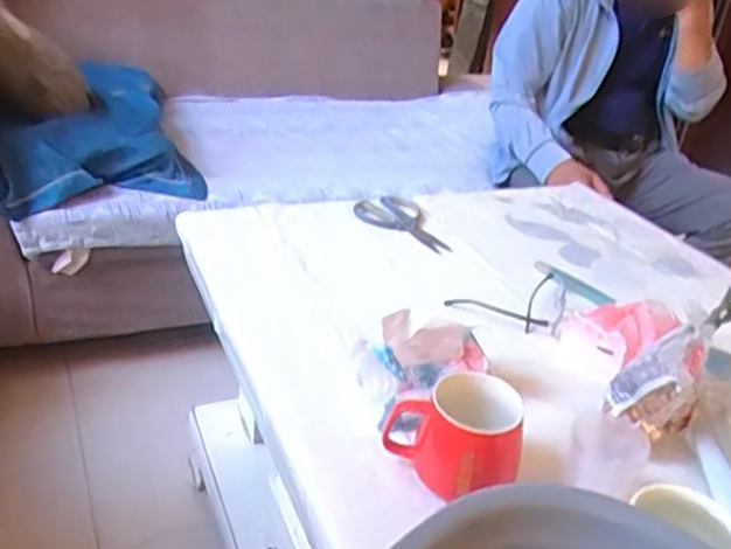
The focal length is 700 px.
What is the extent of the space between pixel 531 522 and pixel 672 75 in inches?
52.52

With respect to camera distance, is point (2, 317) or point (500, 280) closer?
point (500, 280)

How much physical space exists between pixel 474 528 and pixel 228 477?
2.536ft

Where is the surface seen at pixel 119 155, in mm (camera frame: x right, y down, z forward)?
(-479, -231, 1356)

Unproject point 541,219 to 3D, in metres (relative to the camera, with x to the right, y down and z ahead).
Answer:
(0.298, -0.094, 1.182)

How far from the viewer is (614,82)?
156.5 cm

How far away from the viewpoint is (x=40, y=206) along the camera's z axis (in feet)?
4.193

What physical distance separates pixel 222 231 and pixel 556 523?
2.352 ft

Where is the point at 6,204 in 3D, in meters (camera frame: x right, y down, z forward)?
(-0.635, -0.123, 1.231)

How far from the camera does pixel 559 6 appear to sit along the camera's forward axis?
148.2 cm

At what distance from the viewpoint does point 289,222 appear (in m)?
1.095

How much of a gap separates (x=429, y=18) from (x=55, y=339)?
1393 millimetres

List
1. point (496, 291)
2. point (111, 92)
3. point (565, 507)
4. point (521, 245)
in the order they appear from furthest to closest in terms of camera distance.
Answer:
point (111, 92) → point (521, 245) → point (496, 291) → point (565, 507)

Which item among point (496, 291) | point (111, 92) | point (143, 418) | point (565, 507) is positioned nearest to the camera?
point (565, 507)

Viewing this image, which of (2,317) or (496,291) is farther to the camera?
(2,317)

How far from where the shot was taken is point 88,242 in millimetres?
1326

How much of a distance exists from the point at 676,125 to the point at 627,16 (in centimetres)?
31.5

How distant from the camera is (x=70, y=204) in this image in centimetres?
128.3

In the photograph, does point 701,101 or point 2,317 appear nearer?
point 2,317

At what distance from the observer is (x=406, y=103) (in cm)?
210.4

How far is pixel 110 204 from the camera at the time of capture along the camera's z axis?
1.316 m

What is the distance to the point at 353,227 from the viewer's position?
109.5 cm

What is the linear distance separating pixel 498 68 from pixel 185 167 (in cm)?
73.9
